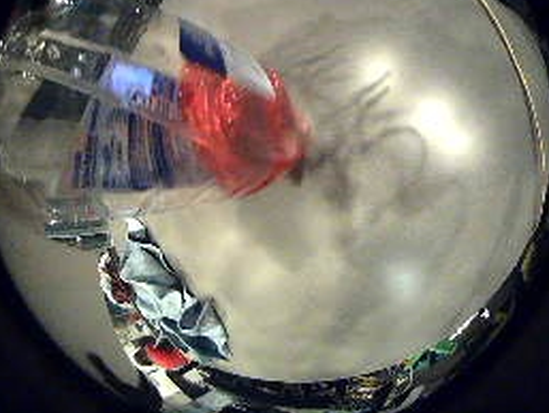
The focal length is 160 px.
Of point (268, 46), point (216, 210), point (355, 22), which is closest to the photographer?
point (355, 22)

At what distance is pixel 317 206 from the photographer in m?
0.117

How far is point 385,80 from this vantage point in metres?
0.070

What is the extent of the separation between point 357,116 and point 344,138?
0.056 ft

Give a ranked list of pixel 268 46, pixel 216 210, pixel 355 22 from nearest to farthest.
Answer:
1. pixel 355 22
2. pixel 268 46
3. pixel 216 210

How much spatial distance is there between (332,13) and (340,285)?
0.735 feet

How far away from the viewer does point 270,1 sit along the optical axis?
73 mm

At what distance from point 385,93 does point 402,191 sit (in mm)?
66

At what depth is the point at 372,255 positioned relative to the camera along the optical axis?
4.26 inches

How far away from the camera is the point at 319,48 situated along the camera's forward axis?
78 mm

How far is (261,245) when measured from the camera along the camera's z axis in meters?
0.148

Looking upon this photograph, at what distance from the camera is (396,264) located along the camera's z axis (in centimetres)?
10.2

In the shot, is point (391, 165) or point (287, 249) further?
point (287, 249)

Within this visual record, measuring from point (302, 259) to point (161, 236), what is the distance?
0.240m

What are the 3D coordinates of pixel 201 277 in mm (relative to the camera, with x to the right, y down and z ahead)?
(-95, 102, 211)

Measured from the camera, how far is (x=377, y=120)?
0.082m

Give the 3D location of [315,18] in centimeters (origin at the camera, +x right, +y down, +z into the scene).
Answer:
(3.7, -14.9, 6.8)

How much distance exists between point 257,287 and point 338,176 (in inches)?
5.27

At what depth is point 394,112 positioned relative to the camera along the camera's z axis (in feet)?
0.247

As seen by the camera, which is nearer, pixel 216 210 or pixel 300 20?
pixel 300 20

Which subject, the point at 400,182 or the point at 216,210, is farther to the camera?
the point at 216,210

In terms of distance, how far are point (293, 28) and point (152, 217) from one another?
0.341 metres

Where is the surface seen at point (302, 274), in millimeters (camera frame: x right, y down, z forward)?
(23, 59, 138)
